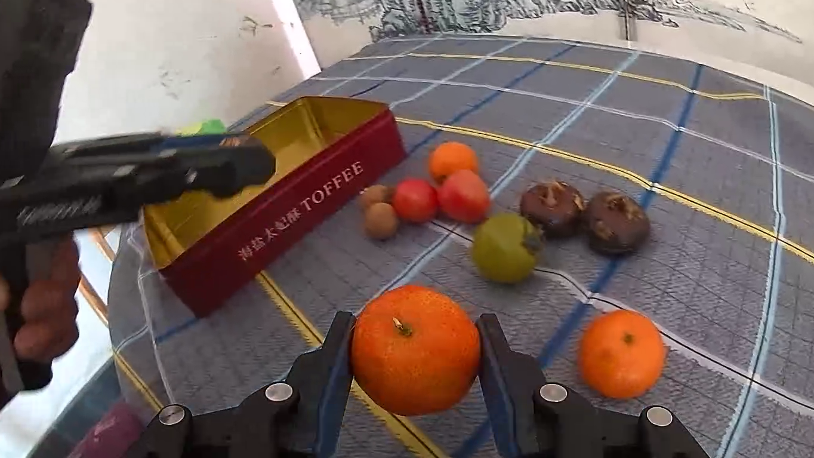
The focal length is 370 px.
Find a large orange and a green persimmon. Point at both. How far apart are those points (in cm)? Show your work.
Large orange: at (416, 350), depth ≈ 9.7 cm
Green persimmon: at (505, 249), depth ≈ 18.2 cm
Offset across the image ≈ 5.1 cm
Depth offset = 18.2 - 9.7 = 8.5 cm
Straight-line distance = sqrt(offset across the image^2 + depth offset^2) = sqrt(5.1^2 + 8.5^2) = 9.9 cm
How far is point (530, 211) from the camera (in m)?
0.210
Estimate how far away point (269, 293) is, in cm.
24.2
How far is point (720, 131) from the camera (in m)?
0.246
